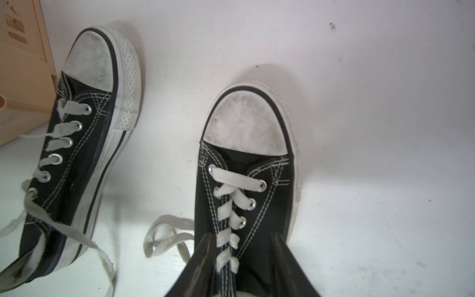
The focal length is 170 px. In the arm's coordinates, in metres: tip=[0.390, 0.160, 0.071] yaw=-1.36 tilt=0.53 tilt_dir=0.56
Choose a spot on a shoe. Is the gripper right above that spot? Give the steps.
Shoe: at (94, 114)
Where the gripper would land: (246, 225)
Error right in the image ≈ -0.145 m
Error up in the image ≈ 0.080 m
Image right, in the arm's axes = (cos(yaw), sin(yaw)) = (cos(-1.36), sin(-1.36)) = (0.209, -0.978)
Image up, in the arm's axes = (-sin(yaw), cos(yaw)) = (0.978, 0.209)
Move = error right × image right + error up × image up = -0.145 × (0.209, -0.978) + 0.080 × (0.978, 0.209) = (0.048, 0.159) m
Goal = tip + move = (0.390, 0.160) + (0.048, 0.159) = (0.438, 0.319) m
Distance to move = √(0.048² + 0.159²) = 0.166 m
Lined up (within 0.02 m)? 0.166 ≥ 0.02, so no
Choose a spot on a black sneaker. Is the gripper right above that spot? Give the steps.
Black sneaker: at (248, 183)
Where the gripper would land: (246, 225)
Error right in the image ≈ 0.002 m
Error up in the image ≈ 0.028 m
Image right, in the arm's axes = (cos(yaw), sin(yaw)) = (cos(-1.36), sin(-1.36)) = (0.209, -0.978)
Image up, in the arm's axes = (-sin(yaw), cos(yaw)) = (0.978, 0.209)
Move = error right × image right + error up × image up = 0.002 × (0.209, -0.978) + 0.028 × (0.978, 0.209) = (0.028, 0.004) m
Goal = tip + move = (0.390, 0.160) + (0.028, 0.004) = (0.418, 0.164) m
Distance to move = √(0.028² + 0.004²) = 0.028 m
Lined up (within 0.02 m)? 0.028 ≥ 0.02, so no
